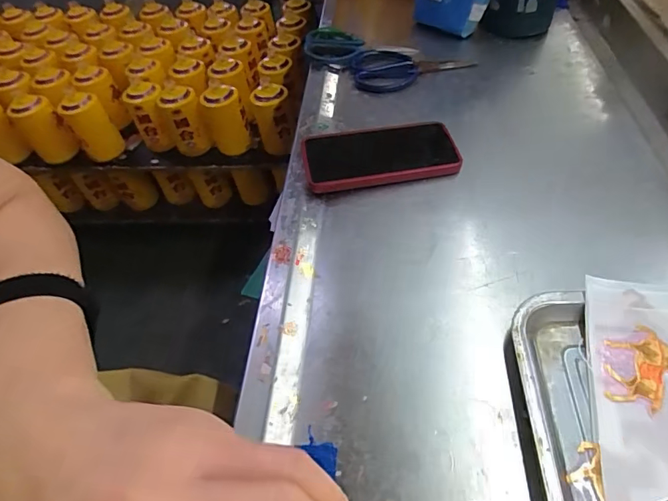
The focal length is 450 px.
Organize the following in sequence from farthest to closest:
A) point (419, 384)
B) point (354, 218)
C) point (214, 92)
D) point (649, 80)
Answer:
point (214, 92) > point (649, 80) > point (354, 218) > point (419, 384)

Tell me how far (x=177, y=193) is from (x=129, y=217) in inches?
7.12

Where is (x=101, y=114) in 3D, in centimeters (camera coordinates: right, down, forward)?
(-55.7, -33.3, 112.0)

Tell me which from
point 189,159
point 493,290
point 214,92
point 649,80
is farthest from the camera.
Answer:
point 189,159

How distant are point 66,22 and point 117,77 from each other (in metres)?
0.38

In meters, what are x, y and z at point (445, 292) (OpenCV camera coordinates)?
(0.098, 0.035, 0.390)

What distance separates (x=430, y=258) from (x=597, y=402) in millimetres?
170

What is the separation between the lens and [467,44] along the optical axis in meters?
0.64

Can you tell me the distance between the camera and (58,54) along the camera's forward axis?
125.4 centimetres

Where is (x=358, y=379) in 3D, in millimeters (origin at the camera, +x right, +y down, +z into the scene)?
(20, 96, 354)

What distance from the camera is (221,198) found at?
1299 mm

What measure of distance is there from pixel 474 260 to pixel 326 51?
0.41m

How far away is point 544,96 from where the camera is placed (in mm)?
563

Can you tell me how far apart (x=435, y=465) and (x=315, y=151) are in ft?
1.11

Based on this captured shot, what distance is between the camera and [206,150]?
113.6 centimetres

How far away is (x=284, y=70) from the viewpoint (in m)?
1.09

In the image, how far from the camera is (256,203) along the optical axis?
128.7cm

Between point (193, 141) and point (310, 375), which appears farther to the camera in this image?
point (193, 141)

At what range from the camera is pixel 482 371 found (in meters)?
0.35

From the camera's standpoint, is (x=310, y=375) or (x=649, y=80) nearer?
(x=310, y=375)

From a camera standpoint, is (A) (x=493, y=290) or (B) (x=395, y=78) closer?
(A) (x=493, y=290)

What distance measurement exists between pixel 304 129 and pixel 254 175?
0.66 metres

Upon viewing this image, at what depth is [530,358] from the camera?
0.33 meters
